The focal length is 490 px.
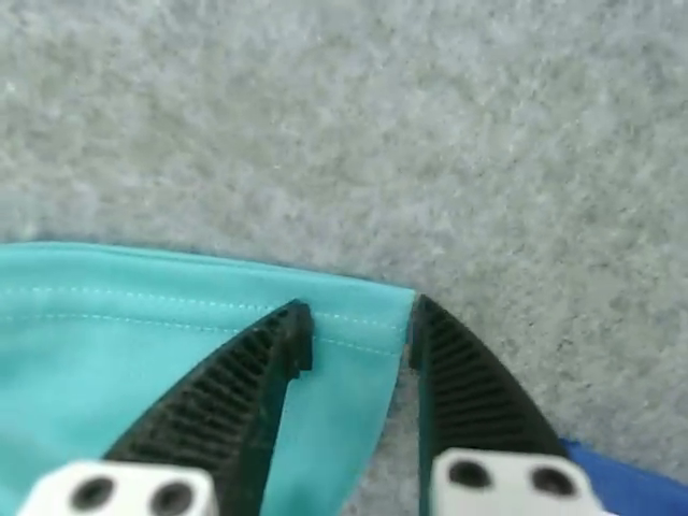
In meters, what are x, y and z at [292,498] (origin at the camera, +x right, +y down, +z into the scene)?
(-0.012, 0.066, 0.131)

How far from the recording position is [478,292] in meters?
0.126

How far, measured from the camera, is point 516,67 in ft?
0.377

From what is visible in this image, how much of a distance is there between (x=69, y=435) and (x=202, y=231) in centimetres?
6.0

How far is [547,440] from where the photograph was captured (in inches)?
3.35

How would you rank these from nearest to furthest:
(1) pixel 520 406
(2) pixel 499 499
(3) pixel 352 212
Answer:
(2) pixel 499 499, (1) pixel 520 406, (3) pixel 352 212

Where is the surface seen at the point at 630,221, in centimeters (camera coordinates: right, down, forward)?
(7.5, -0.8, 12.6)

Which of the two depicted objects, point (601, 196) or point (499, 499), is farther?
point (601, 196)

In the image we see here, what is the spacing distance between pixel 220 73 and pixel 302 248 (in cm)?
4.4

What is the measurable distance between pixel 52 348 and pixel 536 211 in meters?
0.122

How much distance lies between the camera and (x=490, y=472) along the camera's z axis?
0.251 feet

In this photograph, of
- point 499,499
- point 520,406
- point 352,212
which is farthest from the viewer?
point 352,212

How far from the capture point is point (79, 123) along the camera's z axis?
0.108 metres

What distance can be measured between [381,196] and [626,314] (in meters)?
0.075

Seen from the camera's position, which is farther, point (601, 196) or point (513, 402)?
point (601, 196)

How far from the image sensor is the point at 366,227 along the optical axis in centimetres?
11.9

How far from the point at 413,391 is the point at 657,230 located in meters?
0.076

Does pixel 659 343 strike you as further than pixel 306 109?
Yes

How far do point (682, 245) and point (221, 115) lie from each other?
0.122m

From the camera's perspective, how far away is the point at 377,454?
0.439ft

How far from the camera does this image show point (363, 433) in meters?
0.130

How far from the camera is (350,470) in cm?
13.3

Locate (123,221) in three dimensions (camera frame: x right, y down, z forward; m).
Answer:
(-0.050, -0.007, 0.113)
